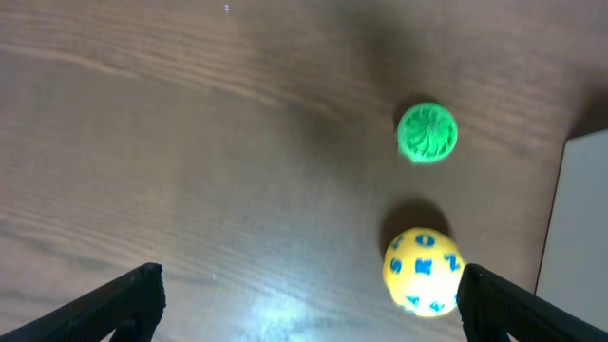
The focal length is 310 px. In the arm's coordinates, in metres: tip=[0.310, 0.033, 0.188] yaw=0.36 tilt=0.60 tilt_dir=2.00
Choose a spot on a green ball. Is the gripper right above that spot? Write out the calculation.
Green ball: pixel (427, 128)
Going straight down, the gripper lands at: (315, 237)
Error right in the picture ~ 0.098 m
Error up in the picture ~ 0.096 m
Picture right, in the arm's axes = (cos(yaw), sin(yaw)) = (cos(0.36), sin(0.36)) = (0.936, 0.352)
Picture up, in the arm's axes = (-sin(yaw), cos(yaw)) = (-0.352, 0.936)
Move = error right * picture right + error up * picture up = 0.098 * (0.936, 0.352) + 0.096 * (-0.352, 0.936) = (0.058, 0.124) m
Goal = tip + move = (0.310, 0.033) + (0.058, 0.124) = (0.368, 0.157) m
Distance to move = sqrt(0.058**2 + 0.124**2) = 0.137 m
Lined up (within 0.02 m)? 0.137 >= 0.02, so no
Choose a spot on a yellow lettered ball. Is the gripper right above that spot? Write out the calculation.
Yellow lettered ball: pixel (423, 257)
Going straight down, the gripper lands at: (315, 237)
Error right in the picture ~ 0.080 m
Error up in the picture ~ -0.010 m
Picture right, in the arm's axes = (cos(yaw), sin(yaw)) = (cos(0.36), sin(0.36)) = (0.936, 0.352)
Picture up, in the arm's axes = (-sin(yaw), cos(yaw)) = (-0.352, 0.936)
Move = error right * picture right + error up * picture up = 0.080 * (0.936, 0.352) + (-0.010) * (-0.352, 0.936) = (0.078, 0.019) m
Goal = tip + move = (0.310, 0.033) + (0.078, 0.019) = (0.388, 0.052) m
Distance to move = sqrt(0.078**2 + 0.019**2) = 0.080 m
Lined up (within 0.02 m)? 0.080 >= 0.02, so no
